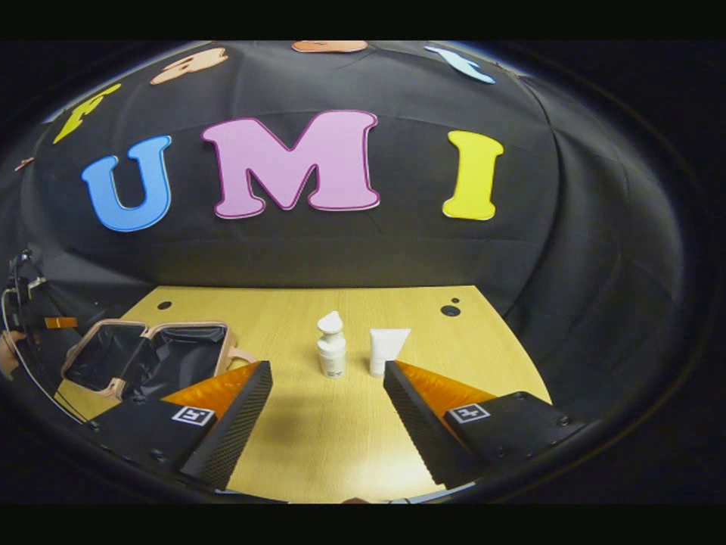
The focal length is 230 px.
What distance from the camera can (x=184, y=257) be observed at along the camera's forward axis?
0.491 metres

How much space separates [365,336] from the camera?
19.57 inches

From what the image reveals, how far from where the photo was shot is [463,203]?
0.491m

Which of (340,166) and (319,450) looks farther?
(340,166)

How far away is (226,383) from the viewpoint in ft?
0.311

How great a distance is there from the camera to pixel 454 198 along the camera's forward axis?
483mm

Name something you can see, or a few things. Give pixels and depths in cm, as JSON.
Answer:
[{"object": "wooden table", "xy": [306, 447], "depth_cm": 24.1}, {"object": "white pump bottle", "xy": [330, 356], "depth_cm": 34.5}, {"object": "white tube", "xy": [387, 349], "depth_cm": 34.9}]

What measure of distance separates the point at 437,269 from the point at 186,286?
79.5cm

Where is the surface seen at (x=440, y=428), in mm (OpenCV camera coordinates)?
(36, 69, 66)

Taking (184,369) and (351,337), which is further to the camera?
(351,337)

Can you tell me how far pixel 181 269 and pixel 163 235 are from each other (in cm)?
14.5

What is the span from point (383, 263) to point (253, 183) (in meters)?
0.383

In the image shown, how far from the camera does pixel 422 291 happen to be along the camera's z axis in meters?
0.668

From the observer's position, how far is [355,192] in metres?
0.457

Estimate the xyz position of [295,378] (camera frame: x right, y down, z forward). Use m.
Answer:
(-0.121, 0.227, 0.375)

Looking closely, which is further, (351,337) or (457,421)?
(351,337)

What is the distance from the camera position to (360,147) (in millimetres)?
388

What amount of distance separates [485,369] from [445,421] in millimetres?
445
